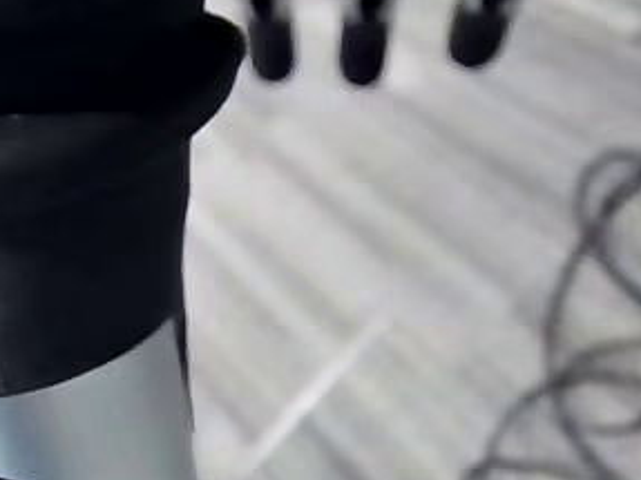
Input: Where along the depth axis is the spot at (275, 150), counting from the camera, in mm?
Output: 714
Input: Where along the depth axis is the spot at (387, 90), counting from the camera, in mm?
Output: 668
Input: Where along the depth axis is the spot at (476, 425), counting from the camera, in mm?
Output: 508
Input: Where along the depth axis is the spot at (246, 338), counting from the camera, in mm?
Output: 644
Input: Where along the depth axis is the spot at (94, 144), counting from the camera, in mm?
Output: 56
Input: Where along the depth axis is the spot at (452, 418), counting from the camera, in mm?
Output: 519
